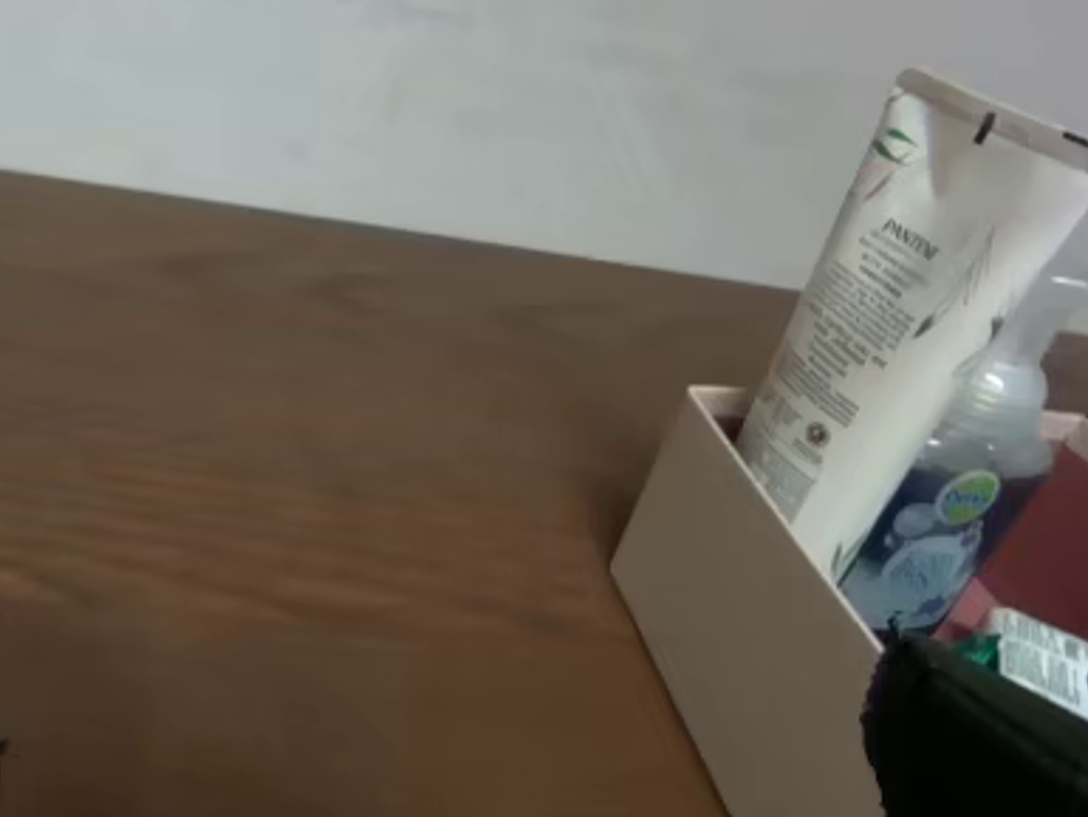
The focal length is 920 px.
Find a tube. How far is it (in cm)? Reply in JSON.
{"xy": [982, 179], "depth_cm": 24.4}
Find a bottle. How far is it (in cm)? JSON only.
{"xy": [982, 465], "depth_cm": 31.2}
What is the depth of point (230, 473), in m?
0.376
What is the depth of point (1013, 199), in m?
0.237
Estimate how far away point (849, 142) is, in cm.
61.9
